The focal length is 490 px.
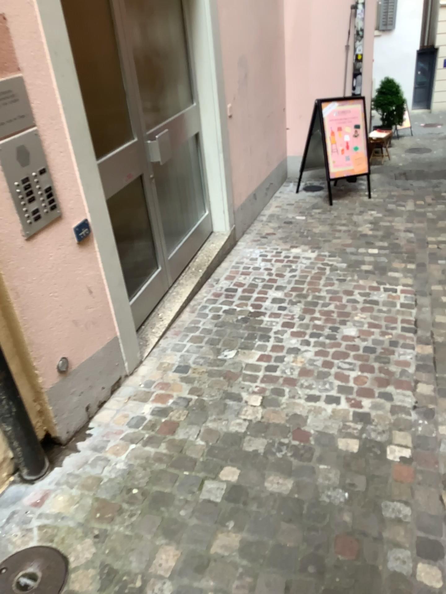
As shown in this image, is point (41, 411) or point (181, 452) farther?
point (181, 452)

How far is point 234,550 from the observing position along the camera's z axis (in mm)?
1688

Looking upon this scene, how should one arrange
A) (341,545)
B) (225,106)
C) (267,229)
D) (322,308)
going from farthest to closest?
(267,229)
(225,106)
(322,308)
(341,545)

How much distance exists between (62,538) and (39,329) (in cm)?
78

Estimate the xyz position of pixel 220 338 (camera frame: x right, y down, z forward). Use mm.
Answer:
(-8, 304, 3094)

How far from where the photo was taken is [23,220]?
1.84 metres

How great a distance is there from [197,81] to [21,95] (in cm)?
229

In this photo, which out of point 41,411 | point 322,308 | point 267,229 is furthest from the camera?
point 267,229

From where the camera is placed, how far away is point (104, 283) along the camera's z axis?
7.99 ft

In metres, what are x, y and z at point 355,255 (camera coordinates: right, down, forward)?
(1.15, -0.31, 4.23)

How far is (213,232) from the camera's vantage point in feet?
14.1

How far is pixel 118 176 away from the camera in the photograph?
2705mm

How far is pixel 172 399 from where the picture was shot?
2.54m

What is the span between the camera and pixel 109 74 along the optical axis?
2.51 metres

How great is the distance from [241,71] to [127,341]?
9.69 ft

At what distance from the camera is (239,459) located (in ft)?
6.88

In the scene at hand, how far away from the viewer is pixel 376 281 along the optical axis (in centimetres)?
375

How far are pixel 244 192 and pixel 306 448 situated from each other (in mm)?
3191

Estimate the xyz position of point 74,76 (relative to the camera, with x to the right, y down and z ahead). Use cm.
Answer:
(-61, -89, 203)

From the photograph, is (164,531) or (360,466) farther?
(360,466)

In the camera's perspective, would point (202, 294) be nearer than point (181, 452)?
No

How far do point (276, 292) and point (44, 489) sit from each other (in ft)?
7.12

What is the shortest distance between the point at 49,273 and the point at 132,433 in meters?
0.84
